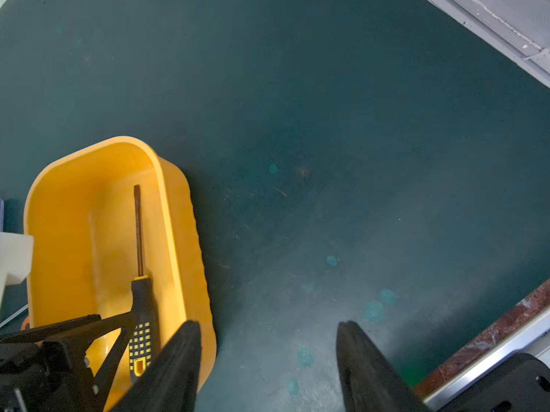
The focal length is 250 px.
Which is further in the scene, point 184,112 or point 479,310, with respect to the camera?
point 184,112

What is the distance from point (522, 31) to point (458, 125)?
0.095 meters

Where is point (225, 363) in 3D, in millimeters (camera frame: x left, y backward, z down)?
(52, -254, 149)

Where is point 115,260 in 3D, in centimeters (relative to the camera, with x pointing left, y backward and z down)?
(19.1, -28.3, 6.0)

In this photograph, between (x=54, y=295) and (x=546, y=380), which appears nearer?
(x=546, y=380)

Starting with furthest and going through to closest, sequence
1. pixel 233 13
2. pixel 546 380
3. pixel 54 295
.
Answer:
1. pixel 233 13
2. pixel 54 295
3. pixel 546 380

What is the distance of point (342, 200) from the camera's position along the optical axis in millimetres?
250

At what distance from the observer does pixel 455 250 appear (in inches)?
9.08

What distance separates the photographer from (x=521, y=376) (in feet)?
0.685

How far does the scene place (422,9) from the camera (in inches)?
9.97

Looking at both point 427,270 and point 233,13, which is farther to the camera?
point 233,13

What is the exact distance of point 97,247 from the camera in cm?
28.9

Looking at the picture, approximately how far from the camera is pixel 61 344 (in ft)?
0.537

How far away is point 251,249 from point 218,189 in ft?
0.237

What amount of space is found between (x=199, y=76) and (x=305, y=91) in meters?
0.129

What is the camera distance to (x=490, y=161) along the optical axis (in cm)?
23.2

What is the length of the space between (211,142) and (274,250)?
0.439 ft

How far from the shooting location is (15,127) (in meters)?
0.337

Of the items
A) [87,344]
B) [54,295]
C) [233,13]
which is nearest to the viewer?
[87,344]

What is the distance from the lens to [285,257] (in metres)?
0.253

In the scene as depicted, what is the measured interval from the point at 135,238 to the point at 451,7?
0.400 meters

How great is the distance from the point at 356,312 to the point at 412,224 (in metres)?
0.091

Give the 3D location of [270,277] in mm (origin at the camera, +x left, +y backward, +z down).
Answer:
(6, -254, 67)
